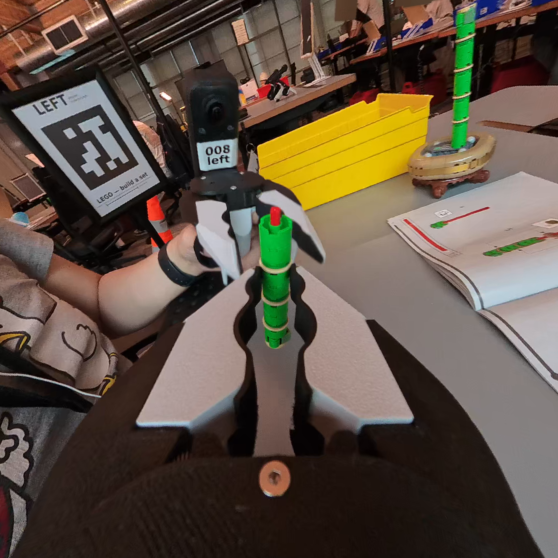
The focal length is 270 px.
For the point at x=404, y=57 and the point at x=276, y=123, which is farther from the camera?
the point at x=404, y=57
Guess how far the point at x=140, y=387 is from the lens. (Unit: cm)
about 7.0 cm
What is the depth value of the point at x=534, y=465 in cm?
about 13.9 cm
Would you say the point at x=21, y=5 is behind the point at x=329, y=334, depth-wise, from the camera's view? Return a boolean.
true
